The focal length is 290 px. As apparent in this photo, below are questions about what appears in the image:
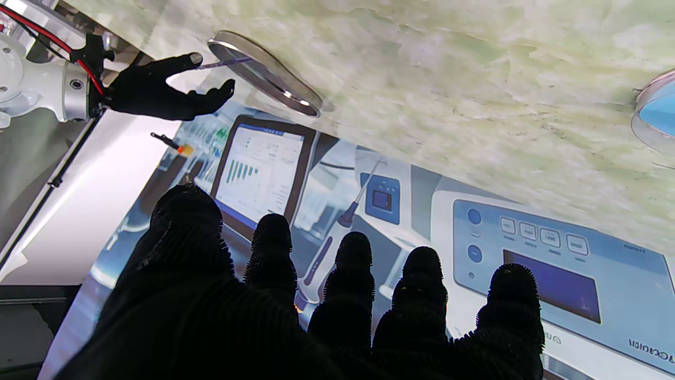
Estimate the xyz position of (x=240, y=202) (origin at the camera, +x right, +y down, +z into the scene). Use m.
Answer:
(-0.276, 0.040, 0.850)

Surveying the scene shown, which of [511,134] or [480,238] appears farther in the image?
[480,238]

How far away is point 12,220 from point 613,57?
2.57m

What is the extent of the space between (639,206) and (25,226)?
2.56 meters

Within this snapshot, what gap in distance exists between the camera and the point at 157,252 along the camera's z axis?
0.07 m

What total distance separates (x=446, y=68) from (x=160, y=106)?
0.39 meters

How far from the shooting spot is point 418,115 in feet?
1.03

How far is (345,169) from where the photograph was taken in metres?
0.73

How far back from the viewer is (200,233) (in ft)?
0.25

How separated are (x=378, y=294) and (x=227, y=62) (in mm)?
492

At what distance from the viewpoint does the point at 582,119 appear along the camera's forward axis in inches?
7.90

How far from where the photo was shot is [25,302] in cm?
245.1

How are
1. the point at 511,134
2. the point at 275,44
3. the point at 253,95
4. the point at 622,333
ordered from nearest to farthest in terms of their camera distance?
the point at 511,134 < the point at 275,44 < the point at 622,333 < the point at 253,95

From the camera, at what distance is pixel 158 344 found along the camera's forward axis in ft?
0.16

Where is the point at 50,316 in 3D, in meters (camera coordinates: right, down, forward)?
(-2.529, 1.133, 2.519)

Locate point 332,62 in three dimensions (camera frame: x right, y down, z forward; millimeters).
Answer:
(-2, -131, 298)

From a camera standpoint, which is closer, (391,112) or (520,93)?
(520,93)

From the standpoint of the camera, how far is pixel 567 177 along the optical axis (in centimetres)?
28.7

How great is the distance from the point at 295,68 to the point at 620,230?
1.498 ft

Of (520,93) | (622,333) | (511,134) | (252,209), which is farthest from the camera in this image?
(252,209)

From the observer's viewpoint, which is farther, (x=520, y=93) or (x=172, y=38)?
(x=172, y=38)

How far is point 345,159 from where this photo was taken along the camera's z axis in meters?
0.74

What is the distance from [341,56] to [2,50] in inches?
14.68
